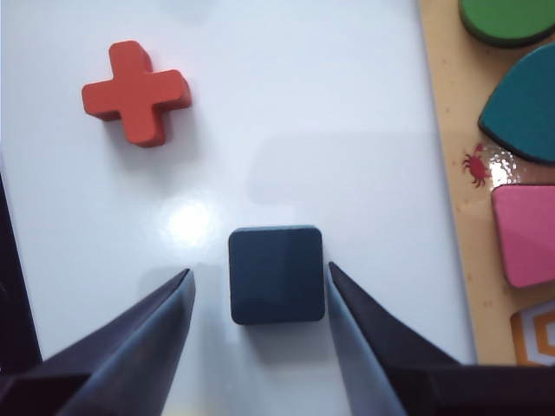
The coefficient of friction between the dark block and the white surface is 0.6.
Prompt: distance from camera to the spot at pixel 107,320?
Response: Approx. 6.3 inches.

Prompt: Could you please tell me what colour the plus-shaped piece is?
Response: The plus-shaped piece is red.

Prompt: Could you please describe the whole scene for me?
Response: A dark cube sits on a shiny white surface between two dark gripper fingers, with a plus-shaped piece lying further up on the left. Along the right edge is a light wooden board holding colourful shapes and a small crab picture.

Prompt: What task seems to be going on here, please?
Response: Picking up a small block

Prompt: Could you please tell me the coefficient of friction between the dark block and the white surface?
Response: 0.6

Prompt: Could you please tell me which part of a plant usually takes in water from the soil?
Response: The roots

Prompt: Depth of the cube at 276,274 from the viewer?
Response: Approx. 5.7 inches.

